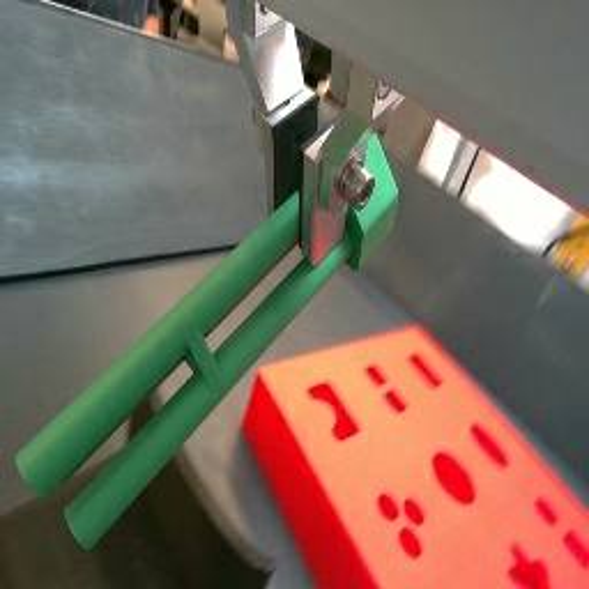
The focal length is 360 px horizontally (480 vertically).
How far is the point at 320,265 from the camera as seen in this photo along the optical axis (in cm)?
21.2

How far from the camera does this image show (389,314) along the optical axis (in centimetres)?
53.1

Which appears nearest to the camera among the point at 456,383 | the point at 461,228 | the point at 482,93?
the point at 482,93

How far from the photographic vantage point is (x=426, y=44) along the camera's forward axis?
0.289ft

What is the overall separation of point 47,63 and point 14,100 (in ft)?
0.151

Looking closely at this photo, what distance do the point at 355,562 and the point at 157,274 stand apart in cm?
29.1

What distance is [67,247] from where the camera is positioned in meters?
0.340

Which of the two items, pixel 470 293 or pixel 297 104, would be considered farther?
pixel 470 293

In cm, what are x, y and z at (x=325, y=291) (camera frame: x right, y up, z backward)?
(5.3, 0.4, -50.6)

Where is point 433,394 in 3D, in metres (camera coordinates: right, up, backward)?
(0.139, -0.072, -0.342)

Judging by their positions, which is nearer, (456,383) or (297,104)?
(297,104)

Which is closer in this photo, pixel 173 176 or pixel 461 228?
pixel 173 176

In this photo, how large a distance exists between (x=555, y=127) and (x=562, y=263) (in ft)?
1.664

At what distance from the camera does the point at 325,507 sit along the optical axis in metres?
0.227

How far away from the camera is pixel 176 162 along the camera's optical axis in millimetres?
439

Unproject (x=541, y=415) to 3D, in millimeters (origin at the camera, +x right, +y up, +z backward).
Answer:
(317, -113, -443)

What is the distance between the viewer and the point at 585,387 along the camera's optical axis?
0.421m

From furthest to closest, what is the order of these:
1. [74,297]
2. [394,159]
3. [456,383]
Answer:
[394,159], [456,383], [74,297]

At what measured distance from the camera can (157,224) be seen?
1.344ft

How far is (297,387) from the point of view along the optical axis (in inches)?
11.03

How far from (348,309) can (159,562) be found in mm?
343

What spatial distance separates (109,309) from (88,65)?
203mm

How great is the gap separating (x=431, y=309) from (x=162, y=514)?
0.424 m
